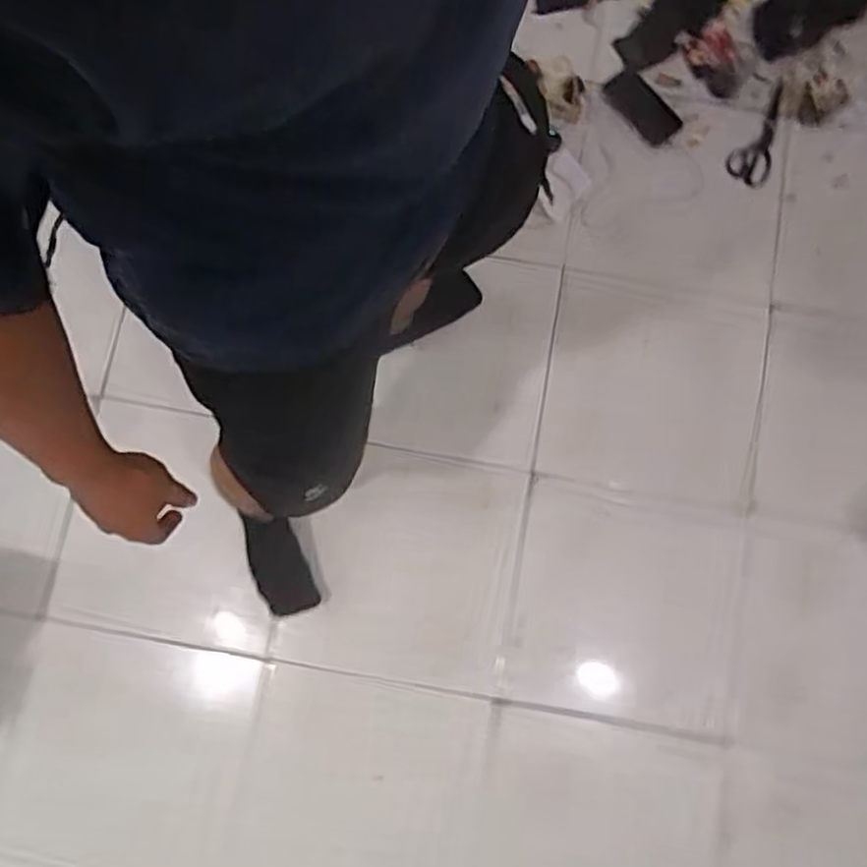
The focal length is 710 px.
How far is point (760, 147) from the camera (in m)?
1.375
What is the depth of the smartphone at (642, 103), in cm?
137.0
